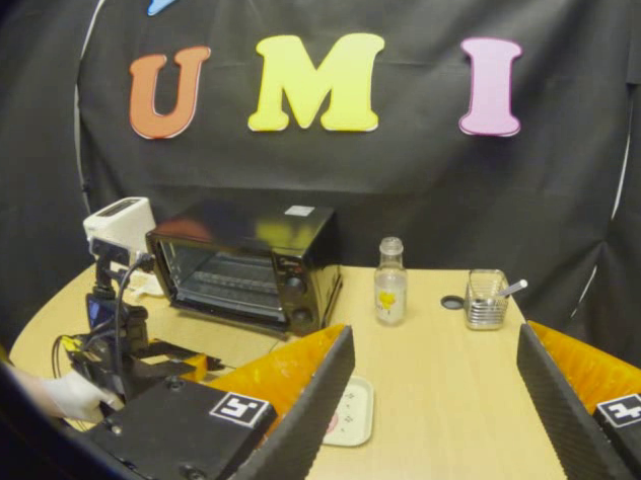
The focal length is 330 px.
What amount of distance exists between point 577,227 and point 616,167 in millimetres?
240

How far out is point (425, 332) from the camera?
56.4cm

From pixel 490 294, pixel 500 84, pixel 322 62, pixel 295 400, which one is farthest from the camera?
pixel 322 62

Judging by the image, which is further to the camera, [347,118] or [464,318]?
[347,118]

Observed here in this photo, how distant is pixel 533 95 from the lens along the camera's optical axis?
62.1cm

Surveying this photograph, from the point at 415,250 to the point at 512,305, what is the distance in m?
0.326

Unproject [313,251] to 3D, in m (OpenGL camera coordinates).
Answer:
(-0.012, -0.022, -0.540)

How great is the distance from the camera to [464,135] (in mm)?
709

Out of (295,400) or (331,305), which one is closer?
(295,400)

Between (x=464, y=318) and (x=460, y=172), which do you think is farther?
(x=460, y=172)

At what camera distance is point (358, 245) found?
2.897 feet

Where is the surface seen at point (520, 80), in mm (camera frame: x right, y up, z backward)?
(481, 466, -612)

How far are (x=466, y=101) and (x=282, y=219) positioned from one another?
0.550 m

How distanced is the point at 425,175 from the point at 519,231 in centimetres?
31.8

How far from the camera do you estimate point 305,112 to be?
79.2 cm

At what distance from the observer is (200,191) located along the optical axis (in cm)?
84.7

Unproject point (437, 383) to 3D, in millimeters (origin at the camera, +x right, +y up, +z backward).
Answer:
(162, -262, -443)

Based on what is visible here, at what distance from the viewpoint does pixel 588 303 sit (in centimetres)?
77.4

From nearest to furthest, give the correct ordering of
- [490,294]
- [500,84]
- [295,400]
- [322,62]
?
[295,400] → [490,294] → [500,84] → [322,62]

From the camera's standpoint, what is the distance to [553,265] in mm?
763

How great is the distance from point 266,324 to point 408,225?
0.470 metres

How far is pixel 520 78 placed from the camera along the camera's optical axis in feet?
2.002

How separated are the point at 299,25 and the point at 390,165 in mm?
527
